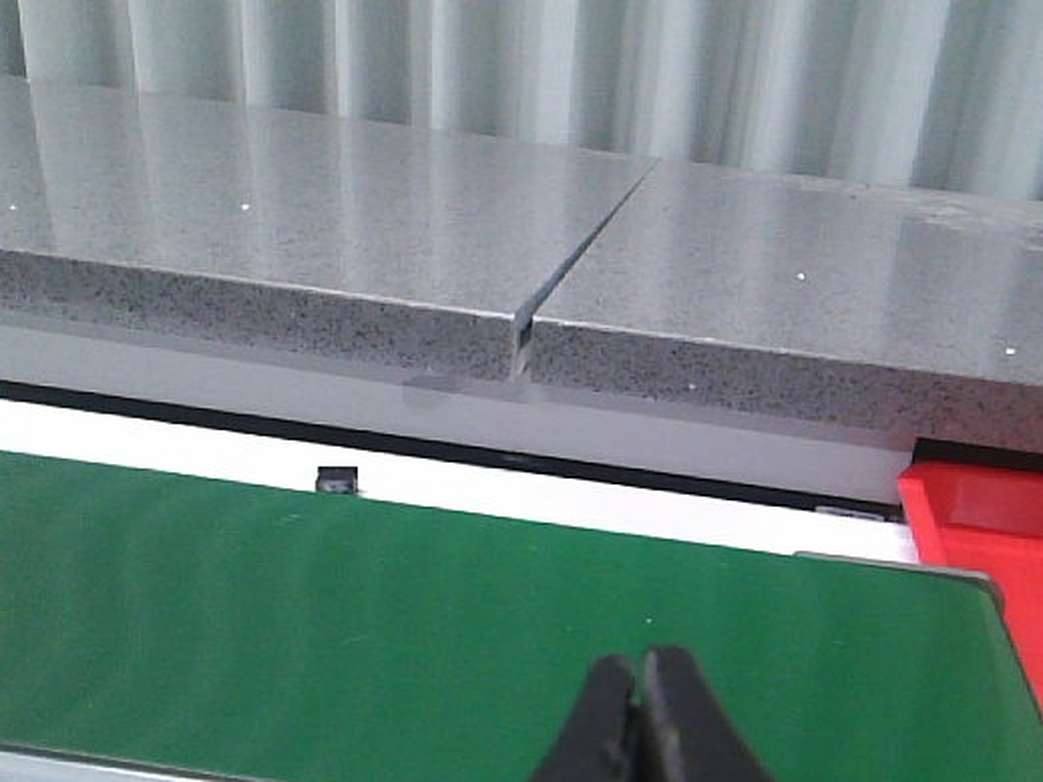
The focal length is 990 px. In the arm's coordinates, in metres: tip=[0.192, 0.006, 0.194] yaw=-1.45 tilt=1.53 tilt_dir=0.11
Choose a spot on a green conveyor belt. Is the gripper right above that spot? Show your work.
Green conveyor belt: pixel (348, 644)
Going straight down, the gripper lands: below the image
Offset right in the image ~ -0.088 m
Offset up in the image ~ 0.165 m
Image right, in the arm's axes = (cos(yaw), sin(yaw)) = (cos(-1.45), sin(-1.45)) = (0.121, -0.993)
Image up, in the arm's axes = (-sin(yaw), cos(yaw)) = (0.993, 0.121)
Move = offset right * image right + offset up * image up = -0.088 * (0.121, -0.993) + 0.165 * (0.993, 0.121) = (0.153, 0.107) m
New position = tip + move = (0.192, 0.006) + (0.153, 0.107) = (0.345, 0.113) m
Length of the move = sqrt(0.153**2 + 0.107**2) = 0.187 m
Lined up (within 0.02 m)? 0.187 >= 0.02, so no
